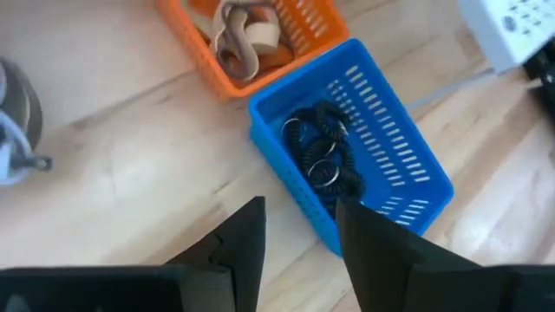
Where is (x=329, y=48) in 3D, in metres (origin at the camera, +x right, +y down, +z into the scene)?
(0.037, -0.082, 0.207)

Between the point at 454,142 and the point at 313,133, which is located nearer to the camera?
the point at 313,133

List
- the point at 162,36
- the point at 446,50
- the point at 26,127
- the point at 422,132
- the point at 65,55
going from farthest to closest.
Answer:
the point at 446,50
the point at 422,132
the point at 162,36
the point at 65,55
the point at 26,127

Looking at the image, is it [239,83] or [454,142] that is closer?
[239,83]

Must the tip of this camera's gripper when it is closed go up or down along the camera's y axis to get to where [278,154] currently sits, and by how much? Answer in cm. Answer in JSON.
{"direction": "up", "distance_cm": 2.2}

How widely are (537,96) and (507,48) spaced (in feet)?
1.193

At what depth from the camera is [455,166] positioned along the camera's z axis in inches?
12.68

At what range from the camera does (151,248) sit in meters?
0.192

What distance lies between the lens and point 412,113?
309 millimetres

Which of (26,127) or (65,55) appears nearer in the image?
(26,127)

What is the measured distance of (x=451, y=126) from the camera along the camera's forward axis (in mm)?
330

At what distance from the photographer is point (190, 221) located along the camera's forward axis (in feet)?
0.669

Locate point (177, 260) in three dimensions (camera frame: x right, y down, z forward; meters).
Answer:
(-0.022, 0.022, 0.060)

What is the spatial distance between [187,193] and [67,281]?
0.579 ft

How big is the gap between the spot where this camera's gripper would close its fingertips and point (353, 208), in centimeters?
2.2

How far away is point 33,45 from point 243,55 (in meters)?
0.138

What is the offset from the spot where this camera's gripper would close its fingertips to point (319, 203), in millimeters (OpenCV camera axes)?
(16, 10, 72)

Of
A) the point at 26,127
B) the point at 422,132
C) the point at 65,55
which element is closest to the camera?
the point at 26,127

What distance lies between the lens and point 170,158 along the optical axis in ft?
0.675

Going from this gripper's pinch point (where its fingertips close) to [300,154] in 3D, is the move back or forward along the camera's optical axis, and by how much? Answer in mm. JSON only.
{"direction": "forward", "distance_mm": 119}

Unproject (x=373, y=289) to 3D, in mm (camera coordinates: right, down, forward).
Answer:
(25, 35, 75)

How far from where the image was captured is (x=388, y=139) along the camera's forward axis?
24.8 centimetres

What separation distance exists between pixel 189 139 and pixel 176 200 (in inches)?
1.84

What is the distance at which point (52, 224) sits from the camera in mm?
173

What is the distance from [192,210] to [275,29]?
0.145 meters

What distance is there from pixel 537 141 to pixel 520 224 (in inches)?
5.19

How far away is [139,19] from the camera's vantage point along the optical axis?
212 mm
